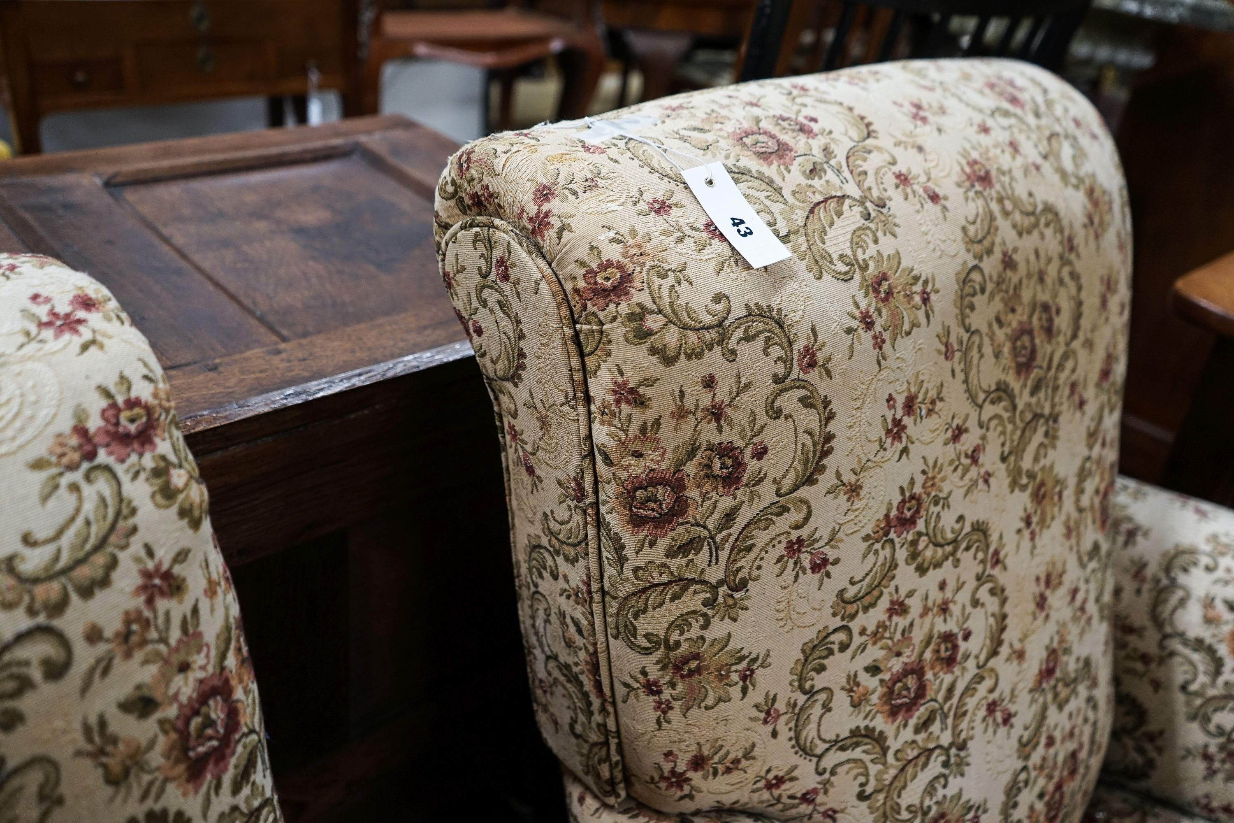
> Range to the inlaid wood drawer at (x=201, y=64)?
3.29m
